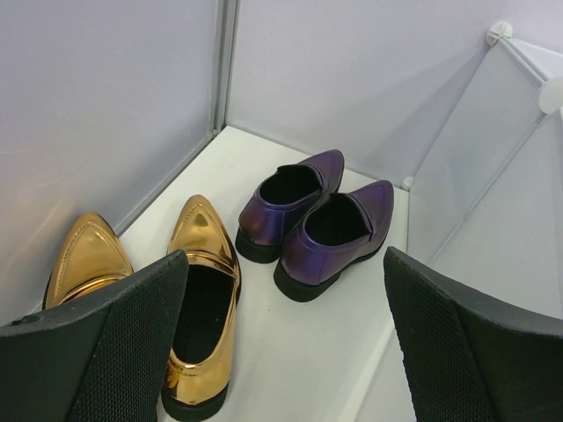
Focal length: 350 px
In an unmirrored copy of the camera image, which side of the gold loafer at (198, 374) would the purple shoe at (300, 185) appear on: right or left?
right
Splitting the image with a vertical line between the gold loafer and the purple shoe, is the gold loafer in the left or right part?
left
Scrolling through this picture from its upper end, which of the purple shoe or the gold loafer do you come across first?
the purple shoe
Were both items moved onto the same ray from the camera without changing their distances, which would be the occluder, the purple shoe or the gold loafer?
the gold loafer
